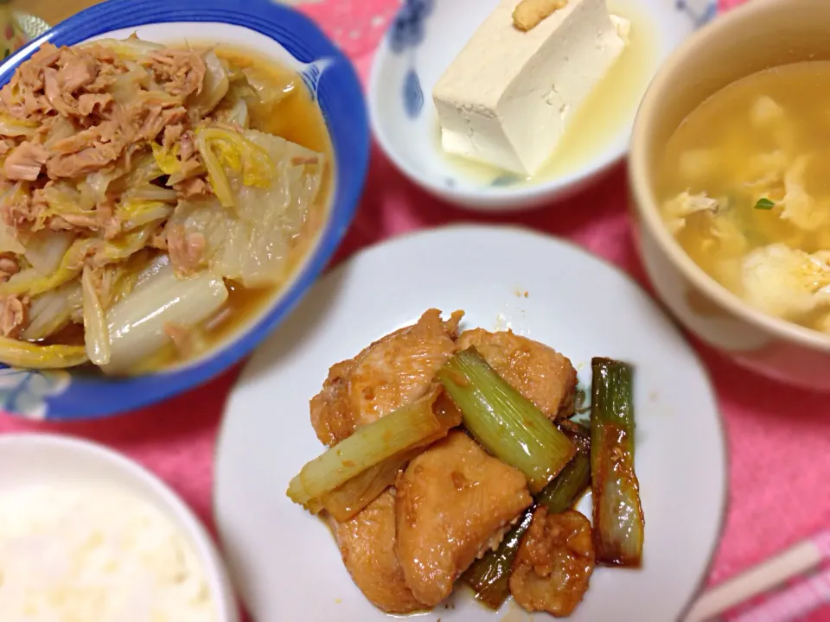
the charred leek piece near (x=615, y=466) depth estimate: 0.342 m
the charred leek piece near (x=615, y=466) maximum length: 0.066 m
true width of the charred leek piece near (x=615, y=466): 0.013 m
